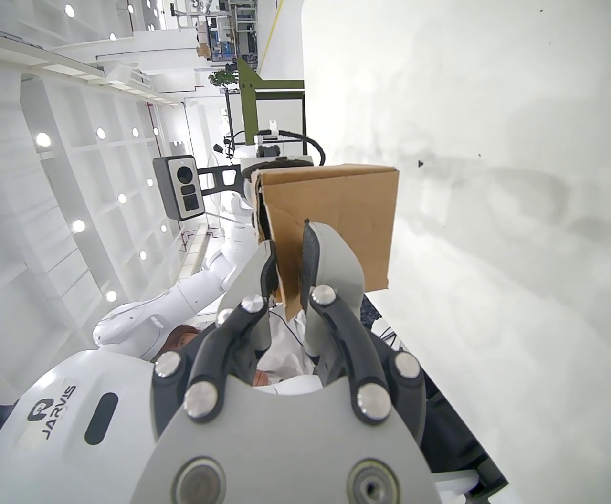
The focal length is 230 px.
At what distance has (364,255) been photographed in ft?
0.48

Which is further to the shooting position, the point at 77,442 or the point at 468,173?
the point at 77,442

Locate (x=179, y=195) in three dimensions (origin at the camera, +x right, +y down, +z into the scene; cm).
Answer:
(-12.9, -4.6, 23.5)

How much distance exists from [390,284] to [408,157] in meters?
0.19

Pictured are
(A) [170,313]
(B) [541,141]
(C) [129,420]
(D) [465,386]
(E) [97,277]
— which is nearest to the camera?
(B) [541,141]

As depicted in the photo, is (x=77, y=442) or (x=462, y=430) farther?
(x=462, y=430)

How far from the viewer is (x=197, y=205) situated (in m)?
0.25

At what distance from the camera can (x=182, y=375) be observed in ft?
0.21

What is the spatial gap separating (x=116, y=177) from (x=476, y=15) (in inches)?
221.10

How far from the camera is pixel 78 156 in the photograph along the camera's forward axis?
344.4cm

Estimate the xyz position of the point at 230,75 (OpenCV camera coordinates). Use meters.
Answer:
(-1.276, -2.898, 3.899)

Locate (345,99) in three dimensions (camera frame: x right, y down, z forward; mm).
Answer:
(75, -246, 392)

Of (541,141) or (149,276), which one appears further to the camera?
(149,276)

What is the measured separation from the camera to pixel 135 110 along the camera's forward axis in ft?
15.88

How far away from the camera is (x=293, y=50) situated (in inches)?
86.41

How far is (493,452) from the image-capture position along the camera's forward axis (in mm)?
202

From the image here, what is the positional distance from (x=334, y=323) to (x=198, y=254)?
603.9cm

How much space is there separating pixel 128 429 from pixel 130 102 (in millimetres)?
6545

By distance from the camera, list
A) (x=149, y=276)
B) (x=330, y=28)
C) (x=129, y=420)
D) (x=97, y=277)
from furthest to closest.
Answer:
(x=149, y=276), (x=97, y=277), (x=330, y=28), (x=129, y=420)

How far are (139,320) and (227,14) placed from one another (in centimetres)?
473.0

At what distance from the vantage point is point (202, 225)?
19.578 ft

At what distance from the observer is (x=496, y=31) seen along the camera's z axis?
14.8cm

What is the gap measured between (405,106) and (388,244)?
20.6cm
